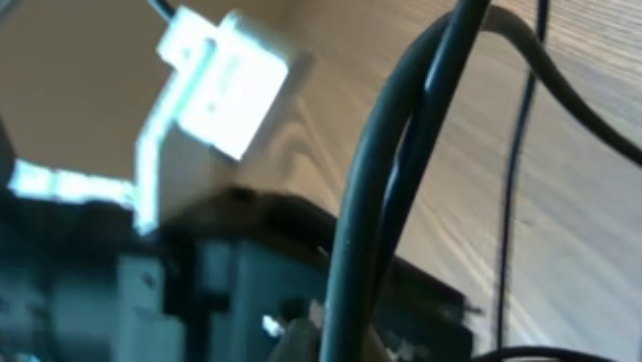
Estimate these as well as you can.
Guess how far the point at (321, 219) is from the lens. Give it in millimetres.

I'd say 235 mm.

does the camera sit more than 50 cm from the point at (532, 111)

Nope

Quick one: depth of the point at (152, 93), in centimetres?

87.7 cm.

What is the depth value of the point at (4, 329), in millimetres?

206 mm.

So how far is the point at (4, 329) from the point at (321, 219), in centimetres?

Close to 10.8 cm.

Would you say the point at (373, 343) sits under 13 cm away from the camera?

Yep

